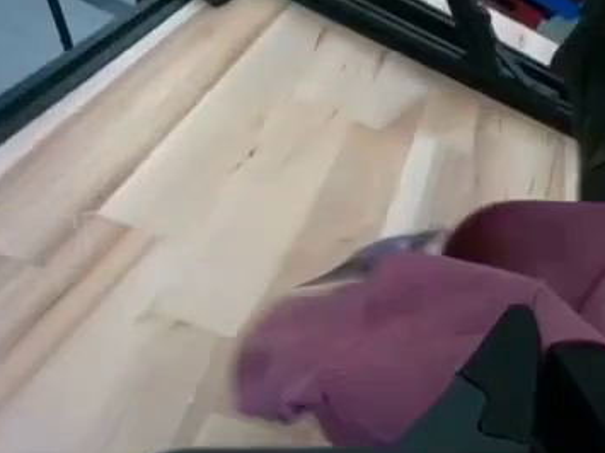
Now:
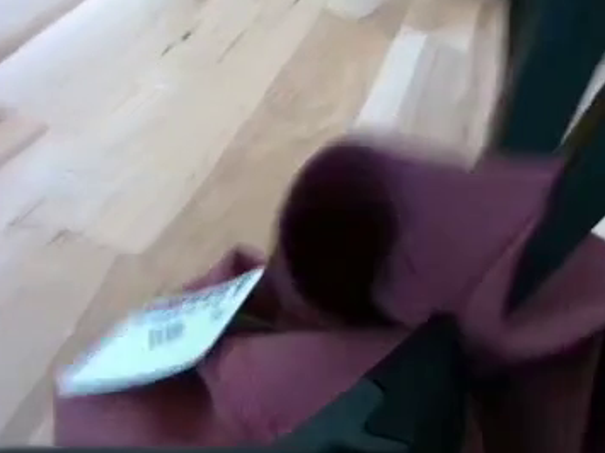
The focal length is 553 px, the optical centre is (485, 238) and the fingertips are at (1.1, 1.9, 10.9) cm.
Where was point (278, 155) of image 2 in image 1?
[327, 253]
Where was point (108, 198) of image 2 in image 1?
[206, 293]
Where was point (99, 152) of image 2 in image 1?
[197, 256]
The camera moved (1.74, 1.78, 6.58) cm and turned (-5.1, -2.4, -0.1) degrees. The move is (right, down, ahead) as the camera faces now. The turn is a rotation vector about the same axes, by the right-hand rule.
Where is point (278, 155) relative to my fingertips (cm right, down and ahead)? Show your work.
Same point in image 1: (327, 253)
Lens distortion: small
Corrected for the turn = (327, 253) rotated by (5.1, 2.4, 0.1) degrees = (352, 204)
Shift in x = 352 − 278 = 74 px
Pixels from centre = 352 − 485 = -133 px
Depth = (focal length × move right − pixels from centre × move ahead) / shift = (553 × 1.74 − (-133) × 6.58) / 74 = (962.22 − (-875.14)) / 74 = 1837.36 / 74 = 24.8 cm
Right of the camera = (x − centre x) × depth / focal length = (278 − 485) × 24.8 / 553 = -9.3 cm
Down from the camera = (y − centre y) × depth / focal length = (155 − 238) × 24.8 / 553 = -3.7 cm
Offset = (right, down, depth) − fingertips = (-9.3, -3.7, 24.8) − (1.1, 1.9, 10.9) = (-10.4, -5.6, 13.9) cm
Between the fingers? no
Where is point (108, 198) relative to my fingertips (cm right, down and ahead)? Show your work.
Same point in image 1: (206, 293)
Lens distortion: small
Corrected for the turn = (206, 293) rotated by (5.1, 2.4, 0.1) degrees = (236, 243)
Shift in x = 236 − 108 = 128 px
Pixels from centre = 236 − 485 = -249 px
Depth = (focal length × move right − pixels from centre × move ahead) / shift = (553 × 1.74 − (-249) × 6.58) / 128 = (962.22 − (-1638.42)) / 128 = 2600.64 / 128 = 20.3 cm
Right of the camera ≈ -14.0 cm
Down from the camera ≈ -1.5 cm
Offset = (right, down, depth) − fingertips = (-14.0, -1.5, 20.3) − (1.1, 1.9, 10.9) = (-15.1, -3.4, 9.4) cm
Between the fingers? no
